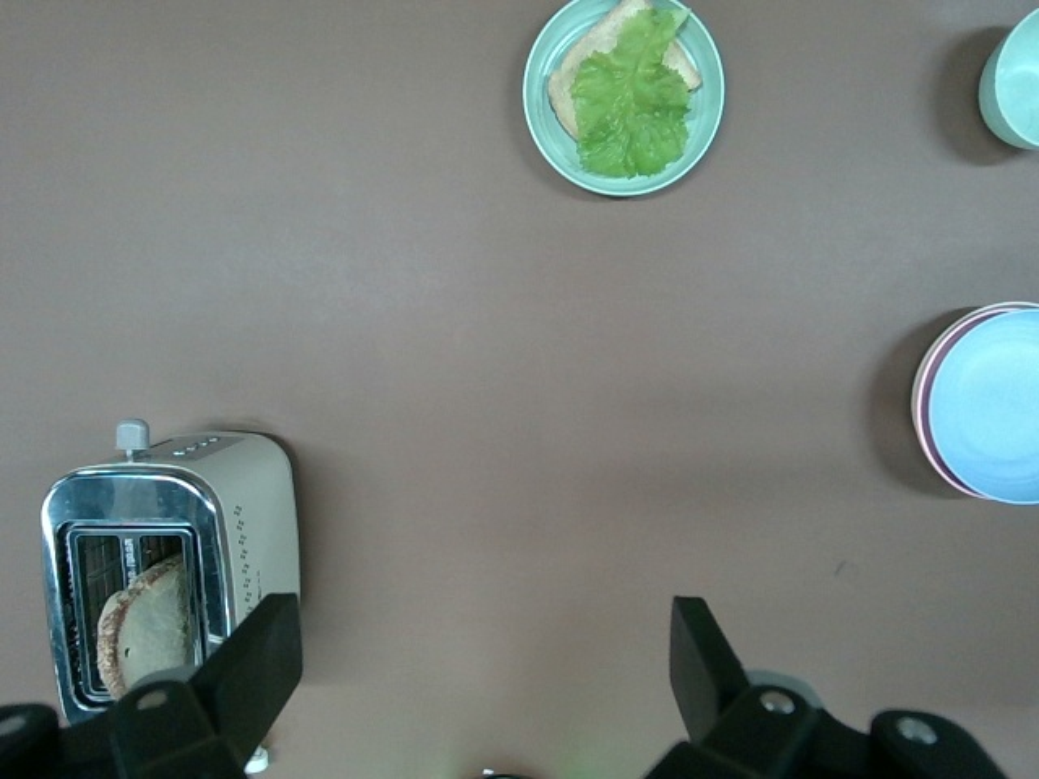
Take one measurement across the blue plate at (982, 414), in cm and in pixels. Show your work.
True size: about 18.1 cm
Edges: (983, 322), (983, 495)
Size in pixels = 495 - 322 = 173 px
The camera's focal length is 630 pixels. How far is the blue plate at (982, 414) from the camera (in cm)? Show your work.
Depth = focal length * true size / size in pixels = 630 * 18.1 / 173 = 65.9 cm
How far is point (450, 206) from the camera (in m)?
0.650
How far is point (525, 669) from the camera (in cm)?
71.5
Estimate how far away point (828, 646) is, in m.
0.714
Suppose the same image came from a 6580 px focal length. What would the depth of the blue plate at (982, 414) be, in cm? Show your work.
Depth = focal length * true size / size in pixels = 6580 * 18.1 / 173 = 688.4 cm
